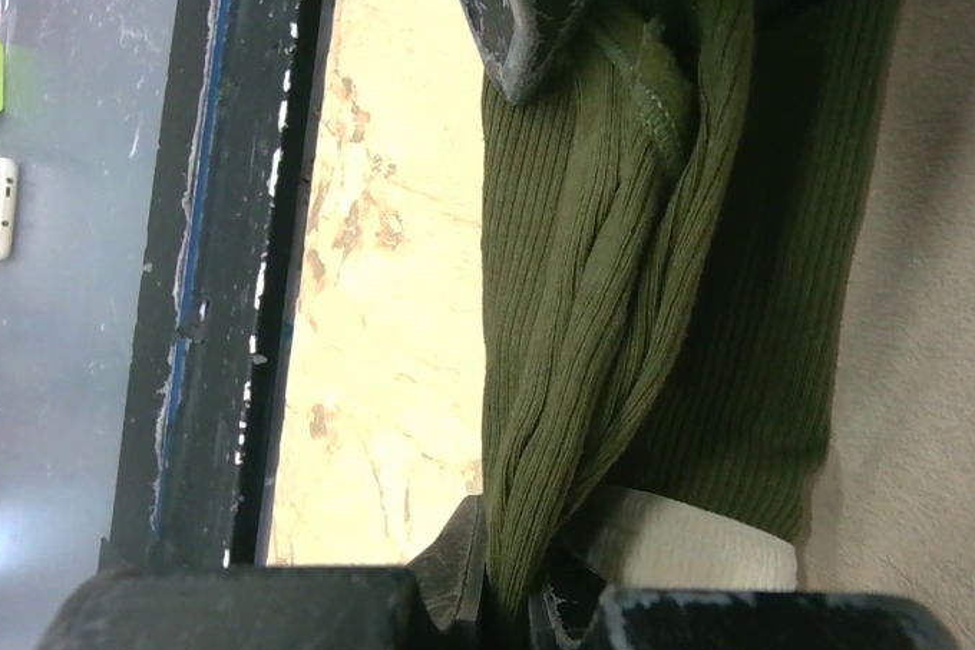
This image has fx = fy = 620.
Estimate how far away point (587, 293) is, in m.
0.100
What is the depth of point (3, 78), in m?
0.481
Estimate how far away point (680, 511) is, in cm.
11.7
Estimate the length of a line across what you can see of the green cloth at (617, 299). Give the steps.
Real span ≈ 6.8 cm
Edge pixels: (483, 298), (841, 301)
Apparent span = sqrt((841 - 483)^2 + (301 - 298)^2) = 358 px
